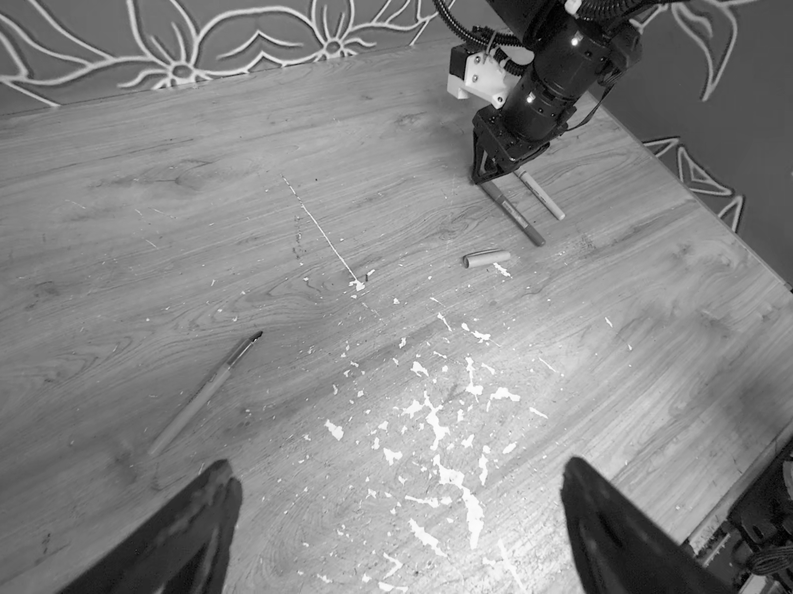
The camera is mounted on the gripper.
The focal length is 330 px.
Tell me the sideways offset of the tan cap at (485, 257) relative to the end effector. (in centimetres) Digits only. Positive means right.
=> 11
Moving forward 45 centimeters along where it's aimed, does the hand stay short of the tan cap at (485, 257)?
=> no
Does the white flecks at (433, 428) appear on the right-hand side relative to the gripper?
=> yes
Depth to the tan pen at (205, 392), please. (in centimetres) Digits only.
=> 29
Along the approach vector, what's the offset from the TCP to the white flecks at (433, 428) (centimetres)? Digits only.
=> 16
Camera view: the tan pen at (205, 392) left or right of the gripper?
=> left
